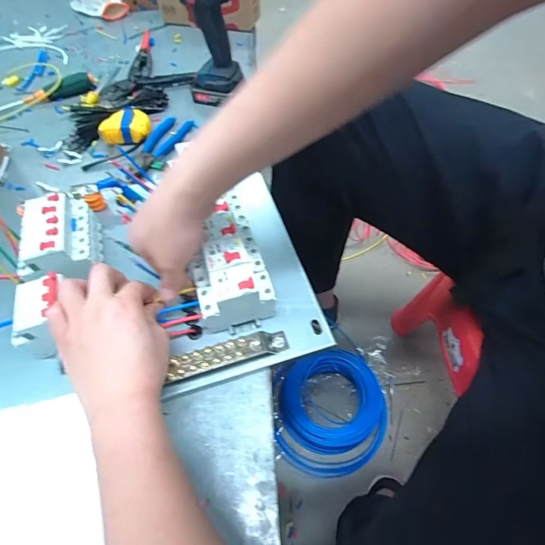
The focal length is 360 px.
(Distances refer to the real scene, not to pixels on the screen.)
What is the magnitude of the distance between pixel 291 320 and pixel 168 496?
0.732 ft

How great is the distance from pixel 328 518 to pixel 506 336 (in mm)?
519

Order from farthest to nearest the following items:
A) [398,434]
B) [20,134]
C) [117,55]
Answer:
1. [117,55]
2. [398,434]
3. [20,134]

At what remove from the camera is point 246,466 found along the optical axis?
13.68 inches

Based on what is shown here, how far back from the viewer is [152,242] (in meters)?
0.331

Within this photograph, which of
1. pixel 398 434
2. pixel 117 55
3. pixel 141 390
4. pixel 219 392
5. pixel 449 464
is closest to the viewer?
pixel 141 390

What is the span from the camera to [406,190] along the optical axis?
1.636 ft

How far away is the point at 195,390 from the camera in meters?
0.388

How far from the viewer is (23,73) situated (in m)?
0.786

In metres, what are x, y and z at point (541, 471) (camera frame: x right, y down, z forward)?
(0.233, 0.172, 0.313)

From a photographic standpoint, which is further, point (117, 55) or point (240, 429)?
point (117, 55)

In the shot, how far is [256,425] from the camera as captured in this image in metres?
0.371

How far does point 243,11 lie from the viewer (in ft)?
2.841

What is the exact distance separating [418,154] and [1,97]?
0.829m

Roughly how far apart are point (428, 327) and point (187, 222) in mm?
742

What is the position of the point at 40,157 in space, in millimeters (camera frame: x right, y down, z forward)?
(-400, -197, 626)

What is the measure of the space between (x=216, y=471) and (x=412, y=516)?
0.578ft

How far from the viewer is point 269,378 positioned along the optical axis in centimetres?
39.5

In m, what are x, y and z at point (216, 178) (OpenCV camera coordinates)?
(-0.046, -0.078, 0.300)

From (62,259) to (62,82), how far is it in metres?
0.526

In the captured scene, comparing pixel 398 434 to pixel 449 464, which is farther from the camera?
pixel 398 434

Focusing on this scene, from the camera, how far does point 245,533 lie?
0.320 m

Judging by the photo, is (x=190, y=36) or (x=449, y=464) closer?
(x=449, y=464)
